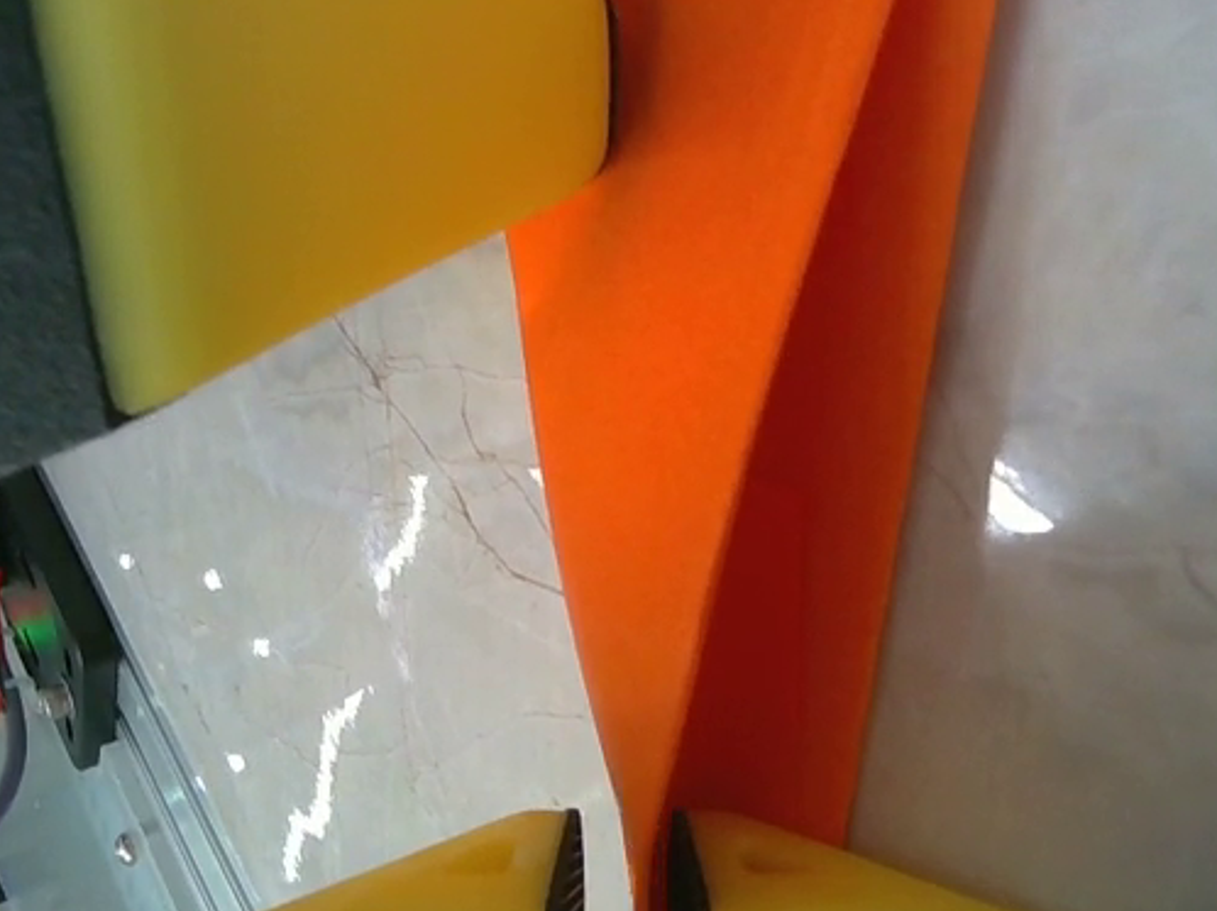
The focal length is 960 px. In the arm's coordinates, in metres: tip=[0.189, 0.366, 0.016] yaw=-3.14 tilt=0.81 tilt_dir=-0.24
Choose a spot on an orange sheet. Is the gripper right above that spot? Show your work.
Orange sheet: at (729, 304)
Going straight down, the gripper lands at: (627, 858)
Offset right in the image: about 0.009 m
Offset up in the image: about 0.053 m
Image right, in the arm's axes = (cos(yaw), sin(yaw)) = (cos(-3.14), sin(-3.14)) = (-1.000, -0.002)
Image up, in the arm's axes = (-sin(yaw), cos(yaw)) = (0.002, -1.000)
Move = offset right * image right + offset up * image up = 0.009 * (-1.000, -0.002) + 0.053 * (0.002, -1.000) = (-0.009, -0.053) m
Target = tip + move = (0.189, 0.366) + (-0.009, -0.053) = (0.180, 0.313) m
Length of the move = sqrt((-0.009)^2 + (-0.053)^2) = 0.054 m
Lined up (within 0.02 m)? 0.054 >= 0.02, so no
